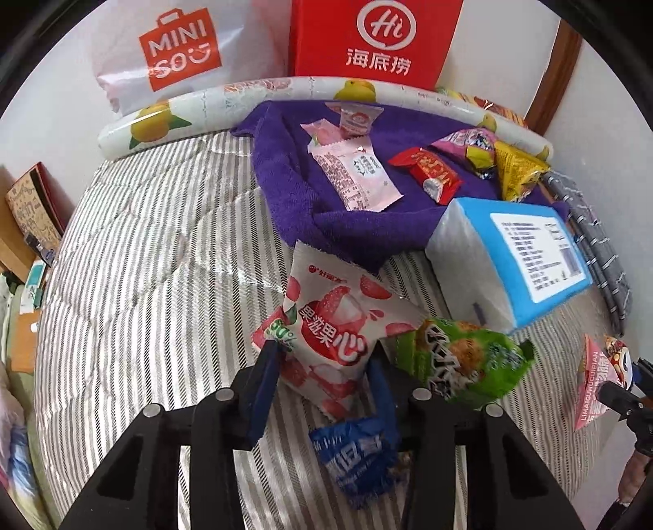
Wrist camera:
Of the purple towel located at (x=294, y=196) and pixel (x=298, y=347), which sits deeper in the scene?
The purple towel located at (x=294, y=196), it's more distant.
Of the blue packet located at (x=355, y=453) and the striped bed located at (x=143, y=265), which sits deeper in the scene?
The striped bed, it's more distant.
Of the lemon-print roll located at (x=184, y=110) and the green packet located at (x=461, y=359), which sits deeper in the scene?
The lemon-print roll, it's more distant.
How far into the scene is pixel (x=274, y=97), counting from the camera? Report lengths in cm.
Pixel (x=274, y=97) sits about 22.1 cm away.
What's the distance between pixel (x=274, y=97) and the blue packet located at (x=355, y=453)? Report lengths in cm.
32.2 cm or so.
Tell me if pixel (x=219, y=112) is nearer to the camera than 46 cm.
yep
